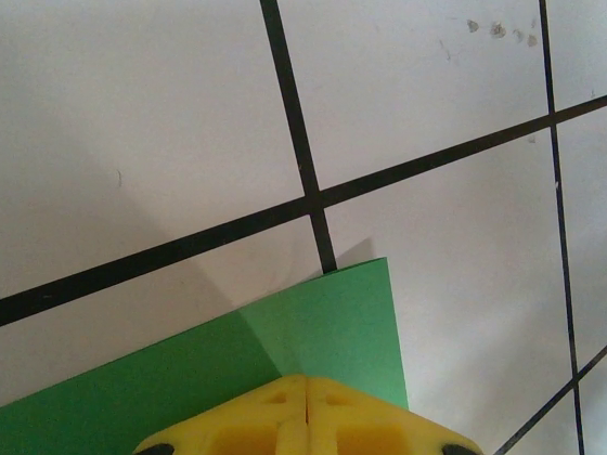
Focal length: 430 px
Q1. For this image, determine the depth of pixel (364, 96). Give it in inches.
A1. 3.9 inches

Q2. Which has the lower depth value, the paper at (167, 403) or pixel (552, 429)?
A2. the paper at (167, 403)

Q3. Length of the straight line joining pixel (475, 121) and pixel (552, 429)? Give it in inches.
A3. 4.7 inches

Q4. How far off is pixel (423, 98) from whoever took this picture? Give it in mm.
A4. 110 millimeters

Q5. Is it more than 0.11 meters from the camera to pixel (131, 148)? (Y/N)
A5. N

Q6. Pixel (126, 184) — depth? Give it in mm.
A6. 72 millimeters

